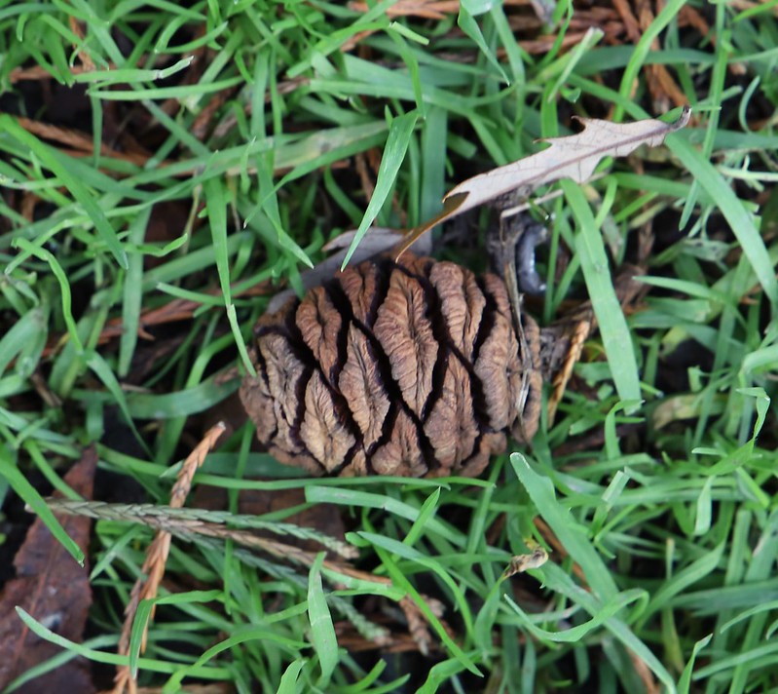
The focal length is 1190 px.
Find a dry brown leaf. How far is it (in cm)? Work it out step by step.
Position in the image: (553, 165)
Edges: (401, 247), (690, 109)
Size in pixels = √((690 - 401)² + (247 - 109)²) = 320 px
Physical size ≈ 6.3 cm
Distance = focal length × physical size / size in pixels = 1190 × 6.3 / 320 = 23.4 cm
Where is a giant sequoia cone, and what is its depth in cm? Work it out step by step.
Position in the image: (395, 373)
Edges: (240, 388), (536, 359)
Size in pixels = √((536 - 240)² + (388 - 359)²) = 297 px
Physical size ≈ 5.6 cm
Distance = focal length × physical size / size in pixels = 1190 × 5.6 / 297 = 22.4 cm
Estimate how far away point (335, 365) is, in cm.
22.3
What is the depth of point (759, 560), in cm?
24.5
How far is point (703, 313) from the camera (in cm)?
25.0
